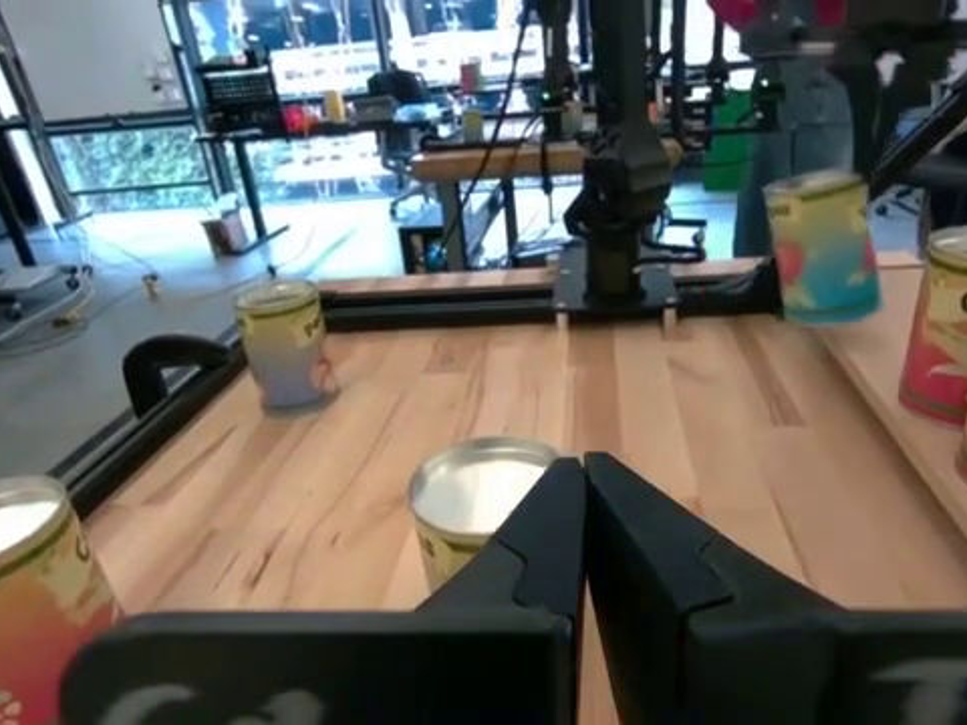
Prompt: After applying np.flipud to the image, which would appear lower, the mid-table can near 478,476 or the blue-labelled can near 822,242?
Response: The blue-labelled can.

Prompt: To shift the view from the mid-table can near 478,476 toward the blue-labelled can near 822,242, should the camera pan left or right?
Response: Right.

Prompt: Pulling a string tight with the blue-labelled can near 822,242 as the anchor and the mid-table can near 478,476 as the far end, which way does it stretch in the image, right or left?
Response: Left.

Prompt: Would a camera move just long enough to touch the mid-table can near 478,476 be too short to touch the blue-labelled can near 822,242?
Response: Yes.

